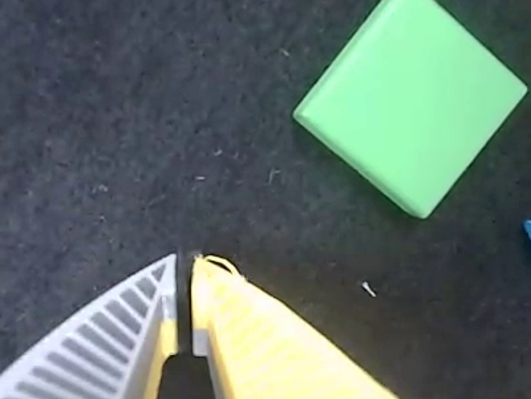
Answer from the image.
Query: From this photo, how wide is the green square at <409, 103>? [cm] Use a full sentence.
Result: The real width of the green square at <409, 103> is roughly 3 cm.
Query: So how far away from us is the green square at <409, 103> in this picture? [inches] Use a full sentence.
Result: The green square at <409, 103> sits 5 in from the camera.
